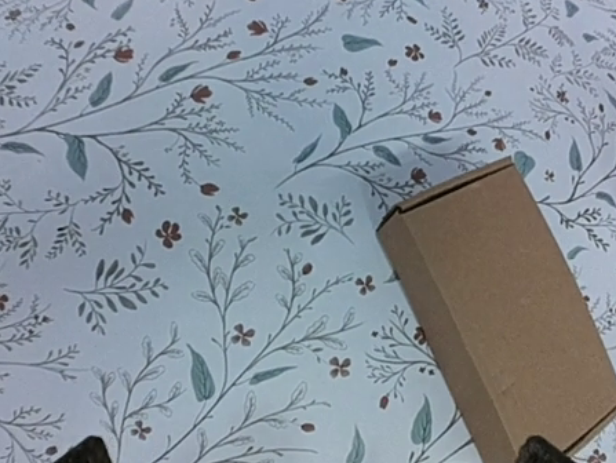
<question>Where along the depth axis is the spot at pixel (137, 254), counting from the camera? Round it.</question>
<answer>29 cm</answer>
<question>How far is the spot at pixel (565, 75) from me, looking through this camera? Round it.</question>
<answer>37 cm</answer>
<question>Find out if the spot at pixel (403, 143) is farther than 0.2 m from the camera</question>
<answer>yes</answer>
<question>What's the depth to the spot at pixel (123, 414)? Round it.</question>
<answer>26 cm</answer>
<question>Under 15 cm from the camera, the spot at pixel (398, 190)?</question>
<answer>no</answer>
